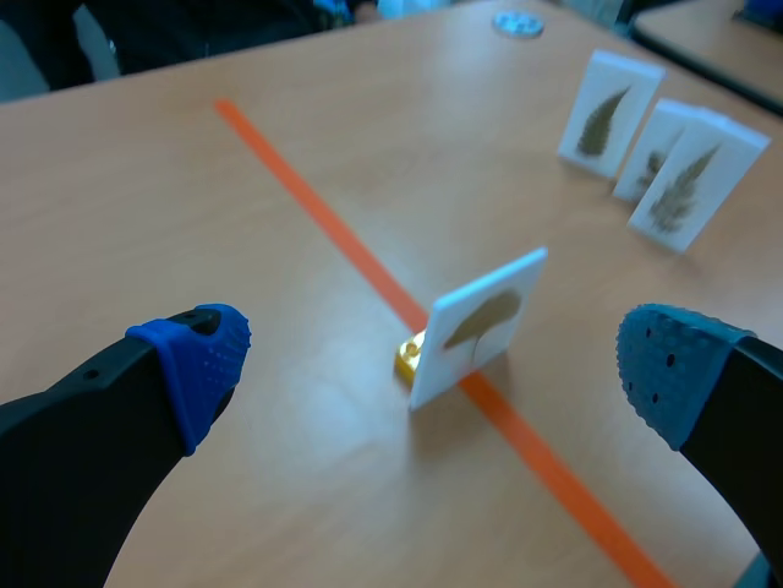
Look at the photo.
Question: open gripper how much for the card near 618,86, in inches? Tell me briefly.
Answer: Around 2.5 inches, I'd say.

